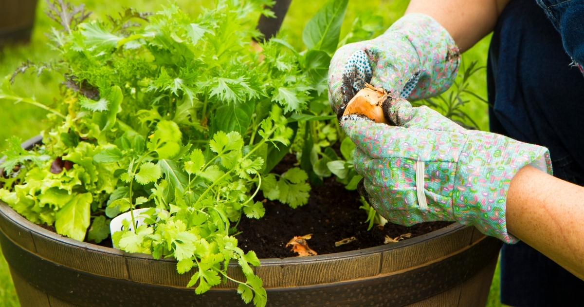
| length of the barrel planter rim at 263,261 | 20.0 in |
